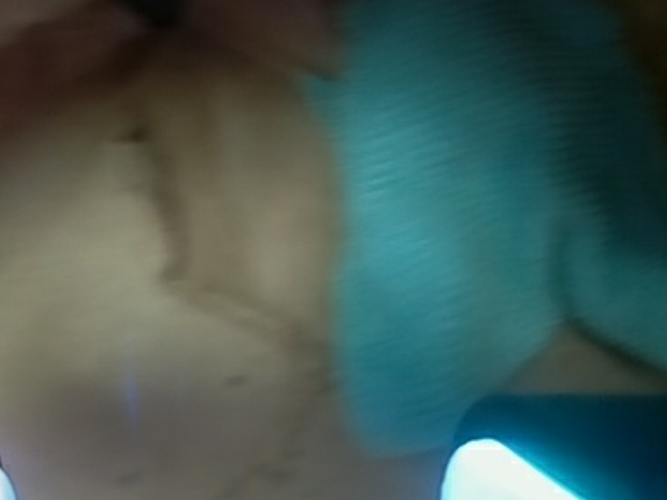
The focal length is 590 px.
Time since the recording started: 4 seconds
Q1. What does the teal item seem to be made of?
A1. Textured fabric

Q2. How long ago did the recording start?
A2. The recording started 4 seconds ago.

Q3. In this picture, how far from the camera is the spot at pixel (61, 272) (centimeters)? Digits only.
A3. 11.8

Q4. How far away does the spot at pixel (34, 318) sit from the point where this was shot (centimeters)? Digits only.
A4. 11.6

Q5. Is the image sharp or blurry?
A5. The image is quite blurry.

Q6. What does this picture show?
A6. A blurry close-up of a teal, cloth-like item against a pale beige surface with dark marks, with part of a dark object with a bright, glowing-looking area at the bottom right.

Q7. The blue cloth seen at (490, 200): less than 8 cm from camera? (yes/no)
A7. no

Q8. Looking at this photo, would you say the spot at pixel (304, 261) is nearer to the camera than the spot at pixel (410, 61)? (yes/no)
A8. no

